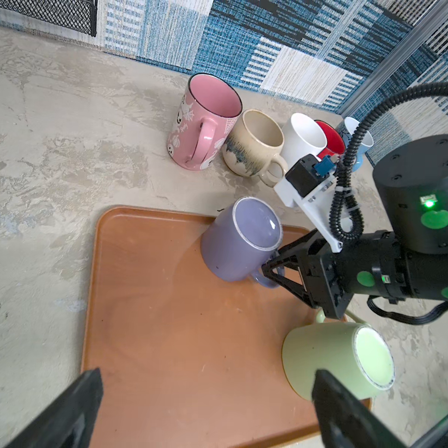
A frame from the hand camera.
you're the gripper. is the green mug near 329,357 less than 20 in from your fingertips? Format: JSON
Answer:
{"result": true}
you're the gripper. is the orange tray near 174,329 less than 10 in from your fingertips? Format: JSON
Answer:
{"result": true}
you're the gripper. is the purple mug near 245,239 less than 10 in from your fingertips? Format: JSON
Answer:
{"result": true}
